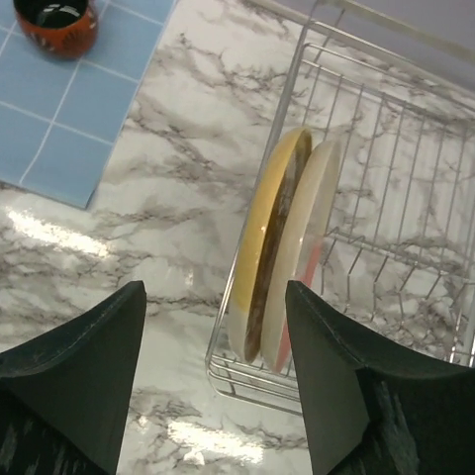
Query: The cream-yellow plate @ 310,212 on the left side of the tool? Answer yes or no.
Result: No
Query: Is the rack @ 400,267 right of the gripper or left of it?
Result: right
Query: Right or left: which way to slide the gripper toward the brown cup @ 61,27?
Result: left
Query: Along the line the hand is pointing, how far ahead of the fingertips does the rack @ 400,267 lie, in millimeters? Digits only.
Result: 203
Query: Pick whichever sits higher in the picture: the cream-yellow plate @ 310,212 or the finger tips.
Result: The cream-yellow plate @ 310,212
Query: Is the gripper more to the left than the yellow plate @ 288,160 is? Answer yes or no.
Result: Yes
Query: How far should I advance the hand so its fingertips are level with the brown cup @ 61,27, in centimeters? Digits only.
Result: 36.1
